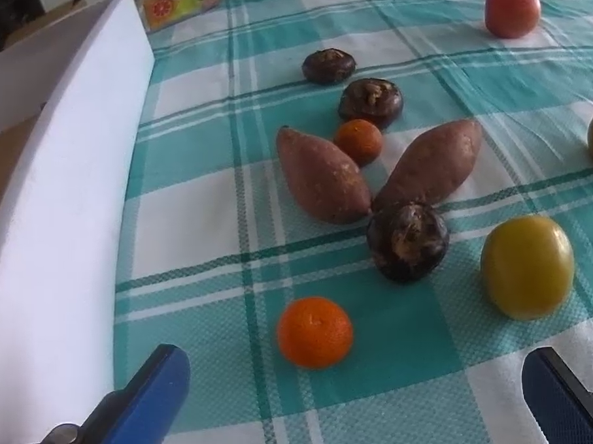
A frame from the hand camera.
The dark round fruit near column 407, row 236 has a width of 4 cm.
The segment joining the dark round fruit near column 407, row 236 and the yellow-green fruit near column 527, row 256 has a length of 6 cm.
In the comparison between the dark round fruit near column 407, row 236 and the red apple near column 512, row 6, the closer to the camera is the dark round fruit.
